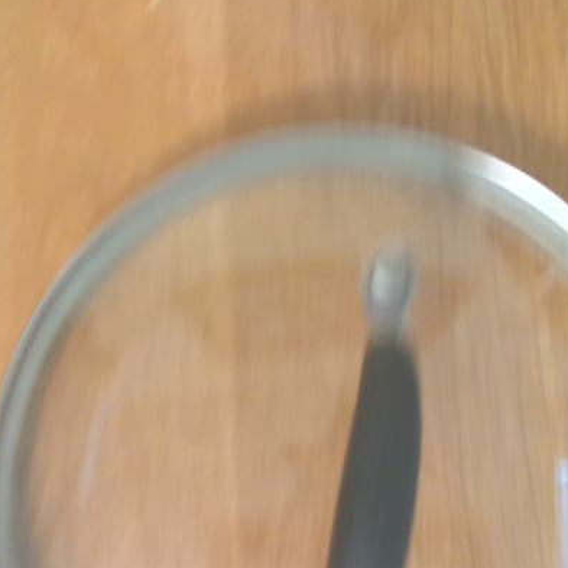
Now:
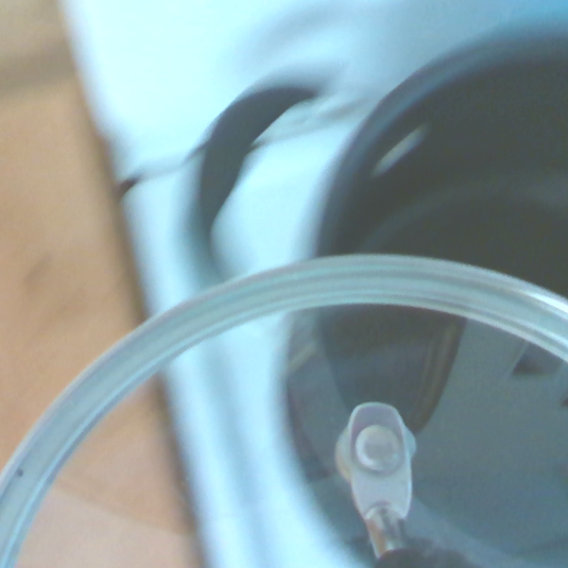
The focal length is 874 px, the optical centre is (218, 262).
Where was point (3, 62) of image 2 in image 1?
out of view
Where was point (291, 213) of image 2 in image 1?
out of view
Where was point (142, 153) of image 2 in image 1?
out of view
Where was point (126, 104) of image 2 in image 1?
out of view
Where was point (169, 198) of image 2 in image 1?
out of view
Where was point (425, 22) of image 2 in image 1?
out of view
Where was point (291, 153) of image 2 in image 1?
out of view
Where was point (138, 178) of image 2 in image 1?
out of view
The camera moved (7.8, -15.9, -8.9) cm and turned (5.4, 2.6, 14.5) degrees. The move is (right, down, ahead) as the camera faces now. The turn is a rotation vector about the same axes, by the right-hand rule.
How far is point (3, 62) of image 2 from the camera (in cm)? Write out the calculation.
Same point in image 1: out of view, so can't triangulate
Depth by eye ~ 39.2 cm
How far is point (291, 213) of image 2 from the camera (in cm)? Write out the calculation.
Same point in image 1: out of view, so can't triangulate
Depth by eye ~ 39.2 cm
